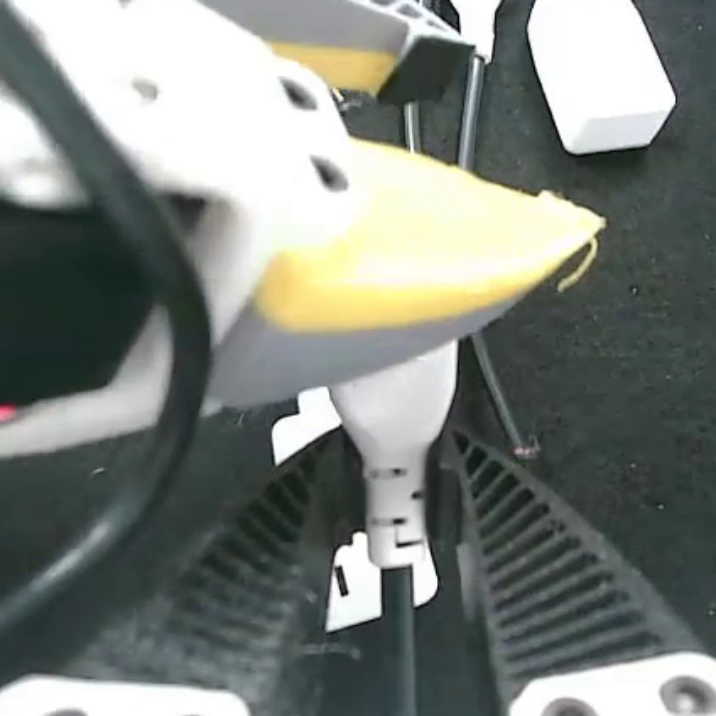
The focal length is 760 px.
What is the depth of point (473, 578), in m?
0.097
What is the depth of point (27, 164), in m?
0.056
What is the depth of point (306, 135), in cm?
7.3
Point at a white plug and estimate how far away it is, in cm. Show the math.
Pixel: (608, 93)
Edges: (540, 83), (652, 43)
Span in pixels = sqrt((652 - 540)**2 + (83 - 43)**2) = 119 px
Physical span ~ 3.3 cm
Depth = focal length * physical span / span in pixels = 760 * 3.3 / 119 = 21.1 cm
